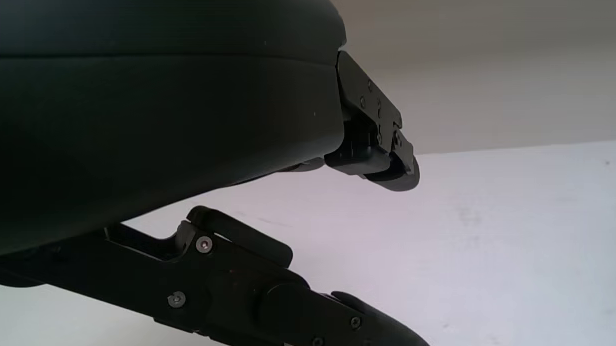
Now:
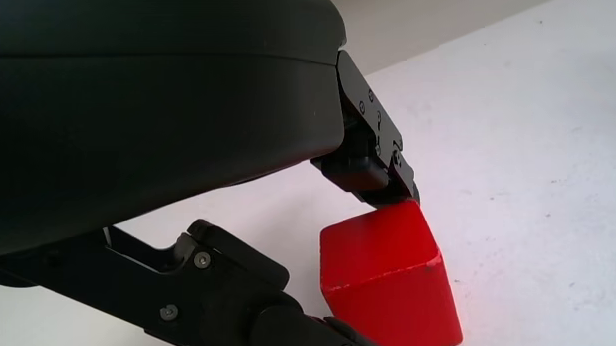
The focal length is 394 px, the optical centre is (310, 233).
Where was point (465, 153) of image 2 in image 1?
[485, 298]
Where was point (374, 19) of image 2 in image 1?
[434, 128]
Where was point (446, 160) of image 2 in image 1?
[467, 299]
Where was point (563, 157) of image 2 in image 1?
[569, 336]
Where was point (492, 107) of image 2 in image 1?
[519, 257]
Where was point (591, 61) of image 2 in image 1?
[615, 242]
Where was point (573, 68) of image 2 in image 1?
[598, 243]
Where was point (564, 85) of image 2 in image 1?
[586, 258]
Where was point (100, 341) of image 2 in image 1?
out of view
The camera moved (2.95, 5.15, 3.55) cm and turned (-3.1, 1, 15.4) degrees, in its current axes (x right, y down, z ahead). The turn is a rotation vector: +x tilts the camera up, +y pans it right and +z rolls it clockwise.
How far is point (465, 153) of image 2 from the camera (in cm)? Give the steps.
Same point in image 1: (485, 298)
Lens distortion: small
Corrected for the turn = (485, 298) rotated by (3.1, -1, -15.4) degrees = (484, 229)
Shift in y = 229 − 153 = 76 px
Pixels from centre = 229 − 233 = -4 px
Depth = (focal length × move down − pixels from centre × move ahead) / shift = (394 × 5.15 − (-4) × 3.55) / 76 = (2029.1 − (-14.2)) / 76 = 2043.3 / 76 = 26.9 cm
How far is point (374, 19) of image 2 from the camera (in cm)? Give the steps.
Same point in image 1: (434, 128)
Lens distortion: small
Corrected for the turn = (434, 128) rotated by (3.1, -1, -15.4) degrees = (393, 77)
Shift in y = 77 − 19 = 58 px
Pixels from centre = 77 − 233 = -156 px
Depth = (focal length × move down − pixels from centre × move ahead) / shift = (394 × 5.15 − (-156) × 3.55) / 58 = (2029.1 − (-553.8)) / 58 = 2582.9 / 58 = 44.5 cm
